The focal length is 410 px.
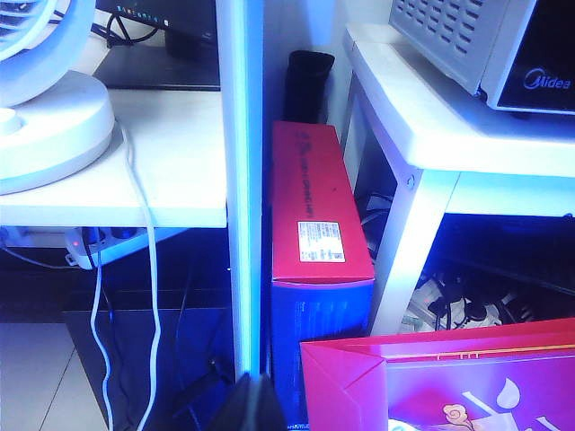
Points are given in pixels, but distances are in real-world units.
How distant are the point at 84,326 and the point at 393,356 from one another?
0.439m

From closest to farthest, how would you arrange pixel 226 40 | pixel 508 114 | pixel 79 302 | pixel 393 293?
pixel 226 40 → pixel 508 114 → pixel 393 293 → pixel 79 302

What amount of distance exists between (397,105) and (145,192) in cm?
25.8

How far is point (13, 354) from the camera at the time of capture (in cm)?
87.0

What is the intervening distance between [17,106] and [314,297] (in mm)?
335

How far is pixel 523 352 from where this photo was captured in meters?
0.445

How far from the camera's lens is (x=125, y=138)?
0.435m

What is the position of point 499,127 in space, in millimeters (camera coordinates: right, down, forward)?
(186, -82, 375)

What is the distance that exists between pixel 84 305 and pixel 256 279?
1.142ft

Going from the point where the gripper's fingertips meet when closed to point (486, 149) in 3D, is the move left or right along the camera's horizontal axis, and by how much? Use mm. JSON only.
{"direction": "right", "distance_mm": 175}

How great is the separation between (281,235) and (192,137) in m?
0.150

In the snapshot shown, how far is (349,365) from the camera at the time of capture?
441 millimetres

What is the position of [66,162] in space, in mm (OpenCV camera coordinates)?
(-204, -49, 366)

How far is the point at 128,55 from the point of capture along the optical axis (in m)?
0.641

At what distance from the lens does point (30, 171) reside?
13.57 inches

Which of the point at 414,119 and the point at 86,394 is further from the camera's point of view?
the point at 86,394

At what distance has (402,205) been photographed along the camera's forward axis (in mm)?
434

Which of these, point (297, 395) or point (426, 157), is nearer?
point (426, 157)

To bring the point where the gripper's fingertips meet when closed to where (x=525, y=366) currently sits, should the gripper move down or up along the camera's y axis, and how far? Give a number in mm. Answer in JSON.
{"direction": "down", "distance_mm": 128}

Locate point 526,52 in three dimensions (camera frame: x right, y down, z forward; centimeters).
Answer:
(17.5, -12.4, 31.0)

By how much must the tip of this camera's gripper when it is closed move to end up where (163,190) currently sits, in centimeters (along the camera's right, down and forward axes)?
(-11.3, -6.2, 28.4)

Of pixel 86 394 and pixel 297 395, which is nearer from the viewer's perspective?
pixel 297 395

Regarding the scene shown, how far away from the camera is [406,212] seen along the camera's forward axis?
420mm

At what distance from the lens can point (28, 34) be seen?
31.3 centimetres

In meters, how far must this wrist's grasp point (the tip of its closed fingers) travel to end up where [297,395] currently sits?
0.491

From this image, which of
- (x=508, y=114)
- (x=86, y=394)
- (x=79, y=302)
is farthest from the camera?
(x=86, y=394)

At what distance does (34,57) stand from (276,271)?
28.8 centimetres
